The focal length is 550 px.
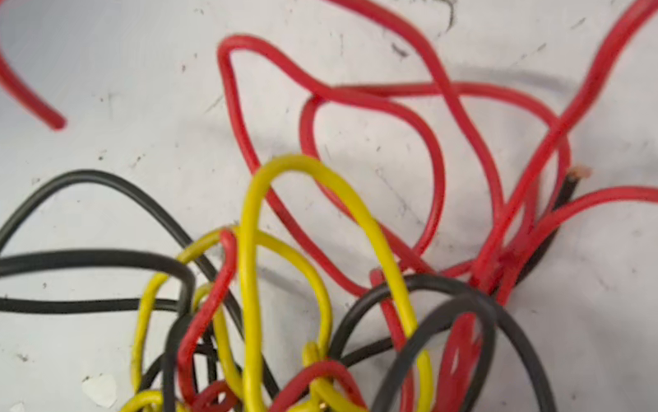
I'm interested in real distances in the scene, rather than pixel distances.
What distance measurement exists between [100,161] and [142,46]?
0.044m

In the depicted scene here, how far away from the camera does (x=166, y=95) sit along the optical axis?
21.2 centimetres

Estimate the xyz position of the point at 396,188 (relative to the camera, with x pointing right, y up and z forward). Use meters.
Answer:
(0.019, 0.004, 0.157)

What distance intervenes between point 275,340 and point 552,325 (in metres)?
0.079

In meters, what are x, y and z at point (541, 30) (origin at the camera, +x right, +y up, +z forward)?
(0.056, 0.042, 0.149)

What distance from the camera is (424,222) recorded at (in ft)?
0.494

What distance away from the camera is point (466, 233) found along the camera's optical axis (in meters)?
0.144

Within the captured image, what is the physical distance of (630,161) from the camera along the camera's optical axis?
5.11 inches

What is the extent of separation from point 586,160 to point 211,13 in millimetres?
140

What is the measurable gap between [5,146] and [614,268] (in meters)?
0.250

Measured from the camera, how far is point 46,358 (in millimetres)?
211

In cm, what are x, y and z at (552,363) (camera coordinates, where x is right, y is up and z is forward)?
(5.3, -3.5, 12.5)

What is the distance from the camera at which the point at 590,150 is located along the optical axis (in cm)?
13.5

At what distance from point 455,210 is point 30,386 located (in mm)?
173

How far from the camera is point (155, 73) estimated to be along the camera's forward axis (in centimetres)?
21.8

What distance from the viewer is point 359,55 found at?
0.175 meters

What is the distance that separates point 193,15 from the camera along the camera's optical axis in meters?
0.216

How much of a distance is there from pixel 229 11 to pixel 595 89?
4.99 inches
